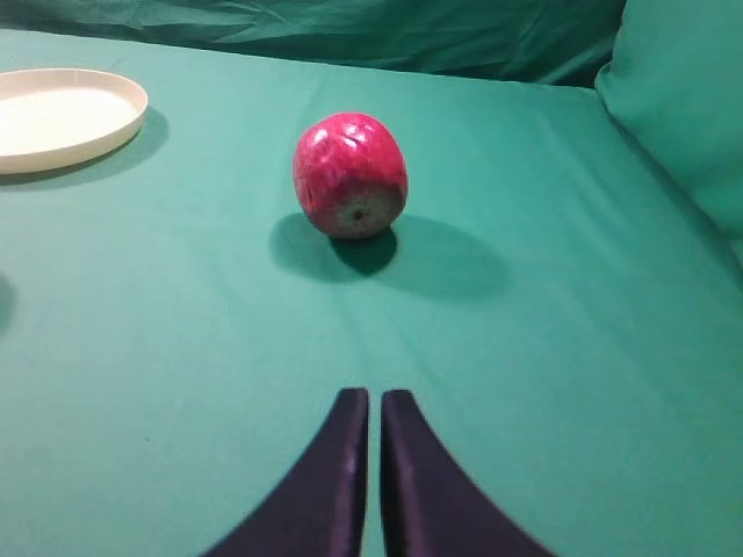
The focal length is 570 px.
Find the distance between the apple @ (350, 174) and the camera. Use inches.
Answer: ~14.0 in.
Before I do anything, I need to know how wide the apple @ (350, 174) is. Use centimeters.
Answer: ~7.5 cm.
